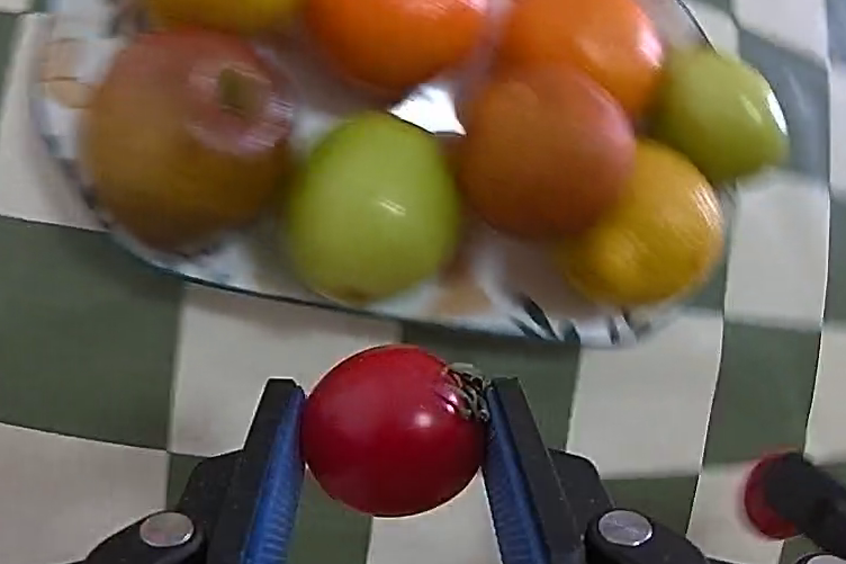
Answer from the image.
Across, is the green apple seen at (372, 217) bigger than 70 mm?
Answer: no
